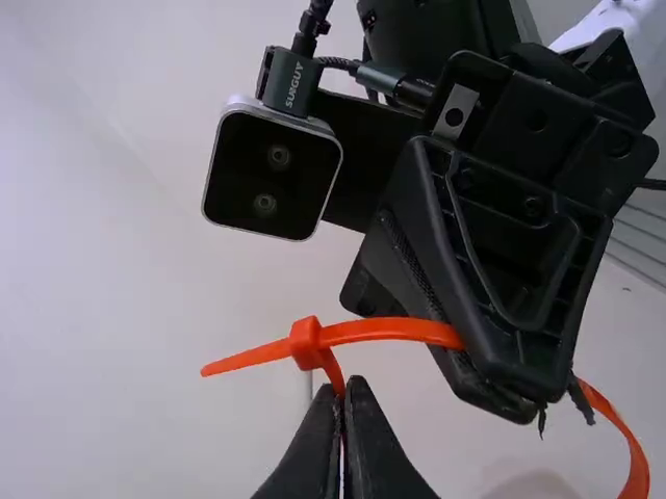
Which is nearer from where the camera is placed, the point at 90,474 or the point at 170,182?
the point at 90,474

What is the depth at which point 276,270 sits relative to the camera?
0.973 m

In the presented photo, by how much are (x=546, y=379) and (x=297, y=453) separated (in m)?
0.043

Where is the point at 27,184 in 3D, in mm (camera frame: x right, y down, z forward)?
(-431, -95, 551)

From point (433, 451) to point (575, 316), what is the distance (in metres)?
0.635

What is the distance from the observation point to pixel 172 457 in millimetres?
505

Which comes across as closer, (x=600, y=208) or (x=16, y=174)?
(x=600, y=208)

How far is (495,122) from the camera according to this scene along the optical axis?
5.17 inches

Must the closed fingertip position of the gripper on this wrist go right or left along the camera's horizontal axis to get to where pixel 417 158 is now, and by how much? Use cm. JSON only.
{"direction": "right", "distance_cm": 2.1}

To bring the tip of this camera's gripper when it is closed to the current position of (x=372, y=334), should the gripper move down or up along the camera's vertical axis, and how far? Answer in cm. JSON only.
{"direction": "up", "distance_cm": 1.8}

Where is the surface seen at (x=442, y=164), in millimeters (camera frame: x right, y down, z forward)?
(30, -26, 120)

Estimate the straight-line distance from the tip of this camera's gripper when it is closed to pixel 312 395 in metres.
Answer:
0.902

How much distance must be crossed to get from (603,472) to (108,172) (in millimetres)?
887

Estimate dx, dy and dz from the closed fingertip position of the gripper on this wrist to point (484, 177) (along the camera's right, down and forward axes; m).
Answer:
(0.042, -0.057, 0.027)

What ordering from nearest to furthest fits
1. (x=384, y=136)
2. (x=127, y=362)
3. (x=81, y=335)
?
(x=384, y=136)
(x=81, y=335)
(x=127, y=362)

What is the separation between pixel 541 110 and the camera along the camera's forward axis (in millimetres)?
127

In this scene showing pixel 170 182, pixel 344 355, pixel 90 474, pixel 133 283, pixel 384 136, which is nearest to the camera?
pixel 384 136

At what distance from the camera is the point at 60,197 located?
593mm

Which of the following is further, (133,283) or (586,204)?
(133,283)

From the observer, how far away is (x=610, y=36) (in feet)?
0.716

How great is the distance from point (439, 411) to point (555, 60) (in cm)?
62.0

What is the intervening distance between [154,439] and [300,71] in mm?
516

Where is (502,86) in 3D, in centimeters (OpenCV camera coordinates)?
(5.1, -5.3, 12.9)

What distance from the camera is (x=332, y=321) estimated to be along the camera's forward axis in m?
1.048

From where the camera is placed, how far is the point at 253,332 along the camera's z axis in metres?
0.881

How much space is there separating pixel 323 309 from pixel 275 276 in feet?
0.497

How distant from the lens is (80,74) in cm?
76.9
